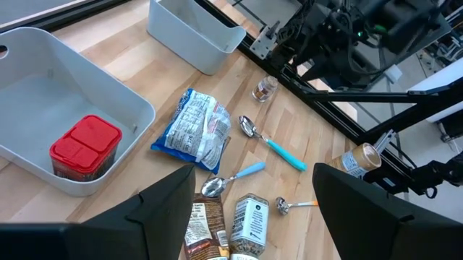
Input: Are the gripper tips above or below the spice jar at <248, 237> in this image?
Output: Above
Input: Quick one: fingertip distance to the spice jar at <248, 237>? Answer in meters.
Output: 0.269 m
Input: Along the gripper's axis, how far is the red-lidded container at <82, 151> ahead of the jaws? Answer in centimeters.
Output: 12.9 cm
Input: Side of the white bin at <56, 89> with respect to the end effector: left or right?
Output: Left
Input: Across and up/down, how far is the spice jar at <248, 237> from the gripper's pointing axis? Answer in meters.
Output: 0.011 m right and 0.207 m down
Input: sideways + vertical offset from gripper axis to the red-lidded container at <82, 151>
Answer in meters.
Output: 0.171 m left and 0.048 m down
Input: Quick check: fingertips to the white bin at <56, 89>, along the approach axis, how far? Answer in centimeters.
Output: 24.8 cm
